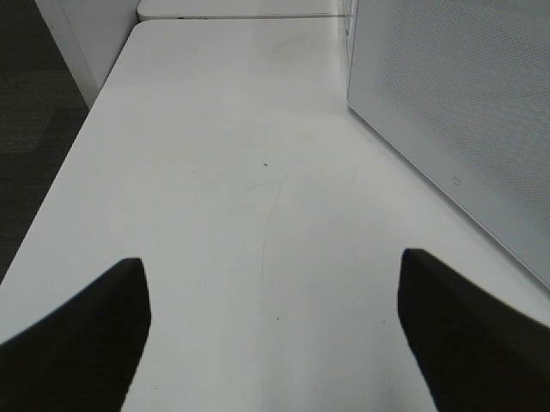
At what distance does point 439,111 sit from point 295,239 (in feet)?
0.60

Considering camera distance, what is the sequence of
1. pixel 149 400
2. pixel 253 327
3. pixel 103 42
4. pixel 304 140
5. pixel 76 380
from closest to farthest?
pixel 76 380, pixel 149 400, pixel 253 327, pixel 304 140, pixel 103 42

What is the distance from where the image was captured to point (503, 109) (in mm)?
338

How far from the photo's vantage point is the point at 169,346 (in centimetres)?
36.2

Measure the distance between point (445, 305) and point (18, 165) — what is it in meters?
1.71

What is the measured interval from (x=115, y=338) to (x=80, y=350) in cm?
1.6

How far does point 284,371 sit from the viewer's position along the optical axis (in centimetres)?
34.4

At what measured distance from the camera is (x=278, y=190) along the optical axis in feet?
1.53

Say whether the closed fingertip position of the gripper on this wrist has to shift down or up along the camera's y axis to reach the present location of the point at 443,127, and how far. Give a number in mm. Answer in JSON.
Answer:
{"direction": "up", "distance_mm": 88}

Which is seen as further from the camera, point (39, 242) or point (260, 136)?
point (260, 136)

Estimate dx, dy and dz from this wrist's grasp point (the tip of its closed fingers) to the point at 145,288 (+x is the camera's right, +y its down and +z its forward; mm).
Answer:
(-36, -3, 0)

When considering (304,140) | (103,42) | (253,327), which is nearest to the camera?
(253,327)

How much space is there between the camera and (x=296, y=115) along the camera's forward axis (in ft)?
1.78

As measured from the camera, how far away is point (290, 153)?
50.1 centimetres

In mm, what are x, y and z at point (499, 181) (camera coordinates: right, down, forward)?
(196, -5, 371)

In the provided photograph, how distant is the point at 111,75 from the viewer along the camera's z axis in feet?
2.04

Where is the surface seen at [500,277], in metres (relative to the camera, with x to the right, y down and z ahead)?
(0.205, 0.082, 0.387)

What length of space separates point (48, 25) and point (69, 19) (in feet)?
0.09

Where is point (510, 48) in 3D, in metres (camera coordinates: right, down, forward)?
(0.172, -0.100, 0.310)

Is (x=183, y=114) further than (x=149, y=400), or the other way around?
(x=183, y=114)

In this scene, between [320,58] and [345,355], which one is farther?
[320,58]

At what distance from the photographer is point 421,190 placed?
17.96 inches

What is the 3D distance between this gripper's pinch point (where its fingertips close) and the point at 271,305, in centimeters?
27.0

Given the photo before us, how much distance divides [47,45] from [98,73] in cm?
172.2

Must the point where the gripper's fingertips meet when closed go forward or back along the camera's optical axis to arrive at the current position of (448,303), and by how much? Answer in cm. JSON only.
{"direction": "back", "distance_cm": 2.8}

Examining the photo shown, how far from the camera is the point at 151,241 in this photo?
0.43 metres

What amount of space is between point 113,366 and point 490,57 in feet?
1.11
